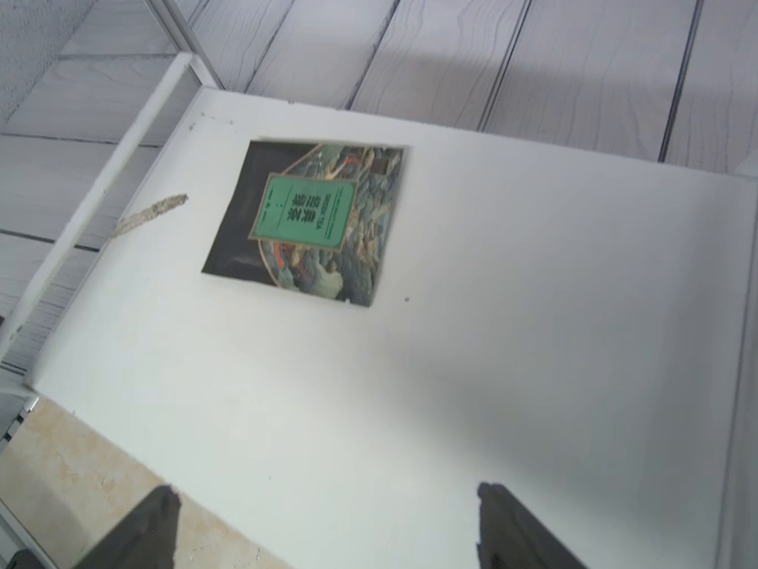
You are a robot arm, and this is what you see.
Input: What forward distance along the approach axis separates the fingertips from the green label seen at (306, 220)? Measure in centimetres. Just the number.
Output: 11.7
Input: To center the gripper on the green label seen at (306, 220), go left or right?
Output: left
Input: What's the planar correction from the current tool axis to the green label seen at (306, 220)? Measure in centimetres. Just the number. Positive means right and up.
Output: -1.3, 2.7
